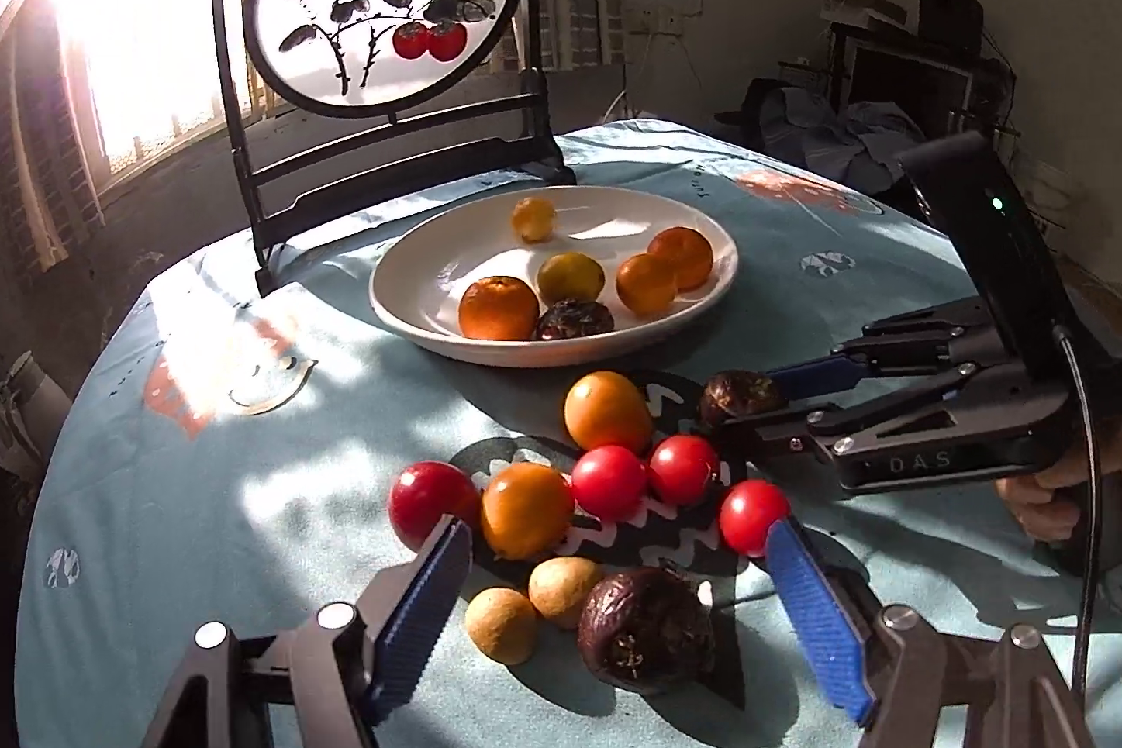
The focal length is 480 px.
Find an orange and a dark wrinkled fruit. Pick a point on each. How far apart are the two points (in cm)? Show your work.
Orange: pixel (498, 307), depth ≈ 24.5 cm
Dark wrinkled fruit: pixel (645, 629), depth ≈ 13.3 cm
Gap across the image ≈ 13.8 cm
Depth gap = 24.5 - 13.3 = 11.2 cm
Distance = sqrt(gap across the image^2 + depth gap^2) = sqrt(13.8^2 + 11.2^2) = 17.8 cm
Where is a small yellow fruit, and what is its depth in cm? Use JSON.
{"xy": [559, 587], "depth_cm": 15.3}
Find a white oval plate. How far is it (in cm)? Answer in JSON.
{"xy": [416, 286], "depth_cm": 31.8}
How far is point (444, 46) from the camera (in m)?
0.37
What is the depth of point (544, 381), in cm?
25.7
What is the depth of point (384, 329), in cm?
29.5
